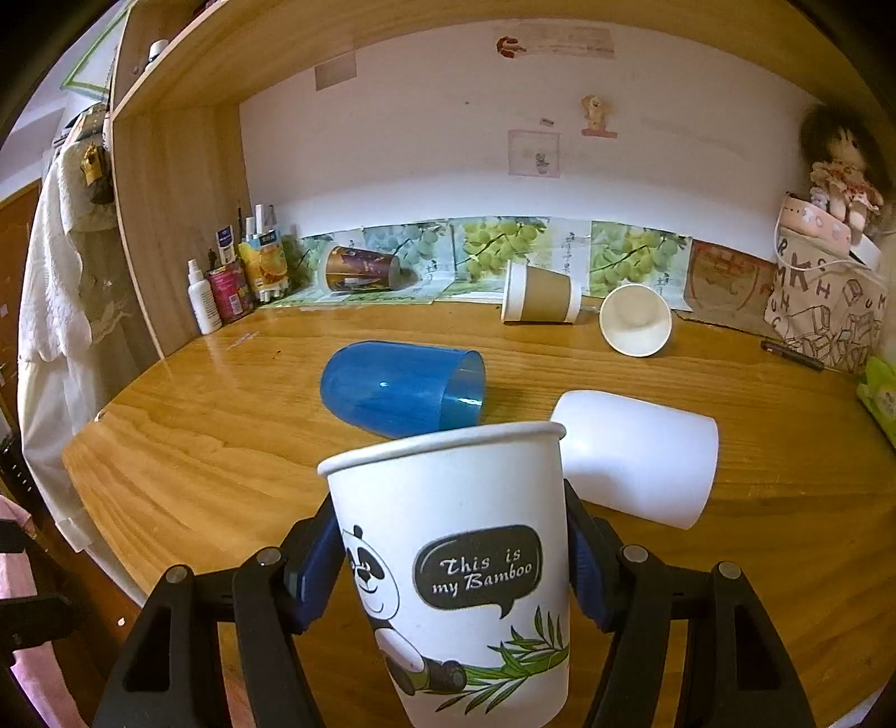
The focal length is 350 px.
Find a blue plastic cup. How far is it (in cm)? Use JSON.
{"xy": [397, 392], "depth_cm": 20.0}
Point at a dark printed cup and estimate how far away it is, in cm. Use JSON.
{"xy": [361, 269], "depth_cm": 48.0}
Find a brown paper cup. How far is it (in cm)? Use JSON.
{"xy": [540, 294], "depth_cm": 34.1}
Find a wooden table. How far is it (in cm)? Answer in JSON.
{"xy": [223, 448], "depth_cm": 23.9}
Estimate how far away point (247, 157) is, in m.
0.472
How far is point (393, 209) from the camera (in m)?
0.487
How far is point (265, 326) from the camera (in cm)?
46.2
